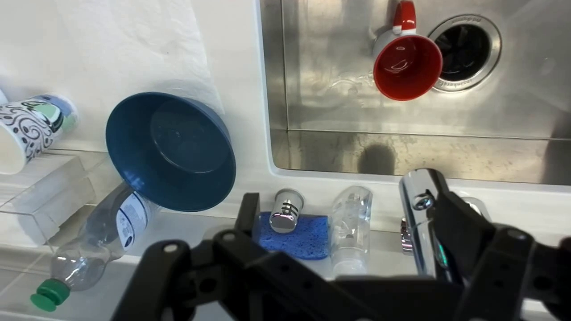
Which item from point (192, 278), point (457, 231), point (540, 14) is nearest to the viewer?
point (192, 278)

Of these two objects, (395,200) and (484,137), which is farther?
(484,137)

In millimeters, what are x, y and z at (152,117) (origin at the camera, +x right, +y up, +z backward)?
(-192, 65, -467)

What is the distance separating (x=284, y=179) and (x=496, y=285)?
412 millimetres

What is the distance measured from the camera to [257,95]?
1.419 ft

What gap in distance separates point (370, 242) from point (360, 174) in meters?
0.107

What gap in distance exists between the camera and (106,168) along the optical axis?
0.526 m

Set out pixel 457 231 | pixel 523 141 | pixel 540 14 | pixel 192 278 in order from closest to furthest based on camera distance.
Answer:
pixel 192 278
pixel 457 231
pixel 540 14
pixel 523 141

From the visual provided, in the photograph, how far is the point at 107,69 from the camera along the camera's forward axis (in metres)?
0.443

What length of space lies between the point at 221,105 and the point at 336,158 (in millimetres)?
205

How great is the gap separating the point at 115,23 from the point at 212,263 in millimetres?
407

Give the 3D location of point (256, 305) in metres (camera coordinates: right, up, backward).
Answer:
(-0.009, -0.043, -0.098)

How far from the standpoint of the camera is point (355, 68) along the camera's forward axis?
0.564m

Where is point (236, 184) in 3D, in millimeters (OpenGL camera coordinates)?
(-79, -34, -508)

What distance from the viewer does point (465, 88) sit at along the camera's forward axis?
21.68 inches

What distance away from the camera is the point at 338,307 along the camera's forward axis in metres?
0.074

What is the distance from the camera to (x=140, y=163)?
467 mm

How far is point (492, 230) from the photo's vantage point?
0.124 meters

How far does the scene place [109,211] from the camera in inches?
16.95

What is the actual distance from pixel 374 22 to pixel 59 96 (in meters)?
0.489

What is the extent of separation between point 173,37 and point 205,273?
36.8 cm

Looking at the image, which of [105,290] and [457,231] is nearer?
[457,231]
